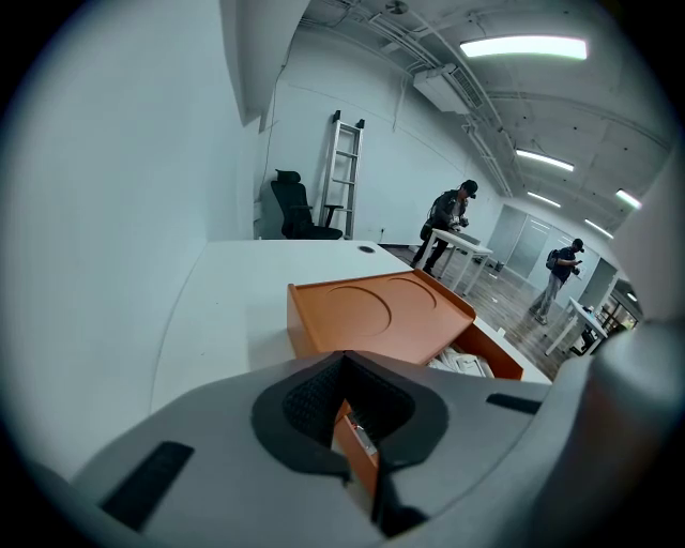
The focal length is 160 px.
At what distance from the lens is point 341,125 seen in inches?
66.49

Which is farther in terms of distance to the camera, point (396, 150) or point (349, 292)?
point (396, 150)

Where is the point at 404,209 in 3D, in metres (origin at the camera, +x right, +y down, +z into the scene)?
(1.194, -1.242, 2.957)

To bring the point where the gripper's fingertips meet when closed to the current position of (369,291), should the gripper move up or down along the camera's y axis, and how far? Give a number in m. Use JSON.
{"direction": "up", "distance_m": 0.026}

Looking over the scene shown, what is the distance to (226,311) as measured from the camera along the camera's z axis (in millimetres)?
220

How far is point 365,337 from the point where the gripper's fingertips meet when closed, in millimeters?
45

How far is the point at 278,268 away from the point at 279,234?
1959 millimetres

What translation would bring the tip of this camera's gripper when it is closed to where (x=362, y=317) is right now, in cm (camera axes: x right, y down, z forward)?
(1.3, -0.2, 6.7)

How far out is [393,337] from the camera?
157mm

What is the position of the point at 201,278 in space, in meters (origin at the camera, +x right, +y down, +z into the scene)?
(-0.286, 0.014, 0.265)

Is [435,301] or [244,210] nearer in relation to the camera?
[435,301]

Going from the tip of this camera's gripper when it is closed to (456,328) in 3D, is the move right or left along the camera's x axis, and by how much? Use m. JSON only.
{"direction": "right", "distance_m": 0.144}

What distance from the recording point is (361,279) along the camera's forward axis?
24.3cm

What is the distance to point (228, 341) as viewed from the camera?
0.590 ft

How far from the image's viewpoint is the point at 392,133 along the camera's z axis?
81.59 inches

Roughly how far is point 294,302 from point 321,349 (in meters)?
0.057

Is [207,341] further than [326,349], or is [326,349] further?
[207,341]

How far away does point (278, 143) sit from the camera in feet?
5.131

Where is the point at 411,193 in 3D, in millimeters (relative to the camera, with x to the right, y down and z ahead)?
(1331, -1547, 2840)

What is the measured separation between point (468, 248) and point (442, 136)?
2.825m

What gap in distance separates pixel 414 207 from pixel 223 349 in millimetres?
3615

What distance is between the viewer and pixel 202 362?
144 millimetres

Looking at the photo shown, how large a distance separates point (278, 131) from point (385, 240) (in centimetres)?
256.7

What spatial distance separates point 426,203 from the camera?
315.0 centimetres

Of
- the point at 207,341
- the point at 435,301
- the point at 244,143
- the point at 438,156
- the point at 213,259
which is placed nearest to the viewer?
the point at 207,341

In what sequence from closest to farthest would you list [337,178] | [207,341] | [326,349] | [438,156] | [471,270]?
1. [326,349]
2. [207,341]
3. [337,178]
4. [438,156]
5. [471,270]

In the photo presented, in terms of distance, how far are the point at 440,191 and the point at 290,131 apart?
3.282 meters
